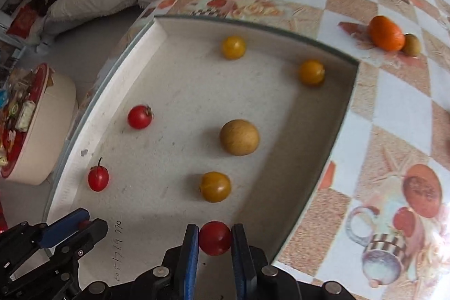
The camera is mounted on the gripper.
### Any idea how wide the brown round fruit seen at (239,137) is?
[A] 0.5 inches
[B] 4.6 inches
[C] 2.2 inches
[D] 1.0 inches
[D]

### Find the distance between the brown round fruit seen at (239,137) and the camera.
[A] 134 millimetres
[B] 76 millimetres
[A]

